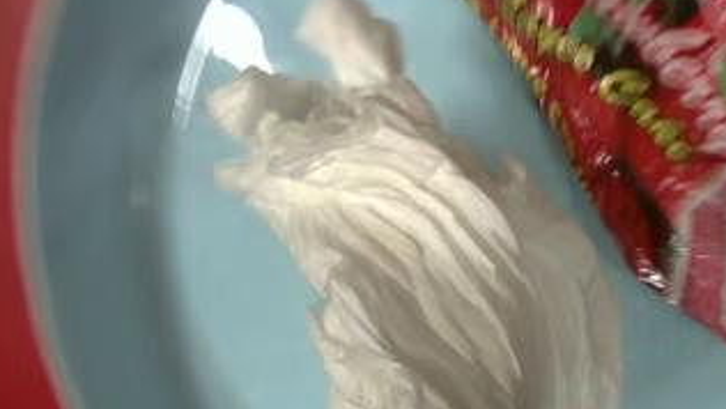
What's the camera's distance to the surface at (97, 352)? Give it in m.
Around 0.141 m.

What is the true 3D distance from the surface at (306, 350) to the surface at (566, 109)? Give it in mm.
Looks like 66 mm.

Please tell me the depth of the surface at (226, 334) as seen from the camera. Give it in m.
The depth is 0.146 m.

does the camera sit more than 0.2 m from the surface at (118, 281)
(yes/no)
No

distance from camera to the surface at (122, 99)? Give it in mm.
About 136 mm from the camera.

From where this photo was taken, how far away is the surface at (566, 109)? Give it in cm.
The camera is 11.5 cm from the surface at (566, 109).

